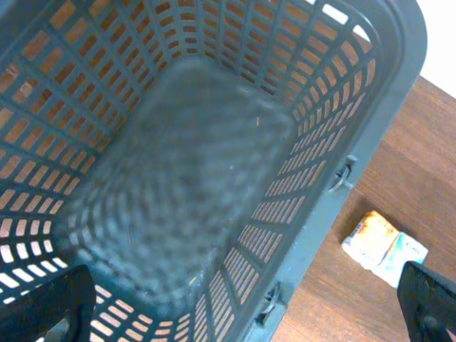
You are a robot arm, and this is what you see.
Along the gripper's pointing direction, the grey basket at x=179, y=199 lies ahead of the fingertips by 32.7 cm.
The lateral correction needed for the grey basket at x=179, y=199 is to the left.
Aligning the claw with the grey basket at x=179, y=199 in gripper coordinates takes 10.6 cm to the left and 16.8 cm down.
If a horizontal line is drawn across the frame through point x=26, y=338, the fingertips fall above it.
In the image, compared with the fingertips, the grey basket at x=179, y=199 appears higher.
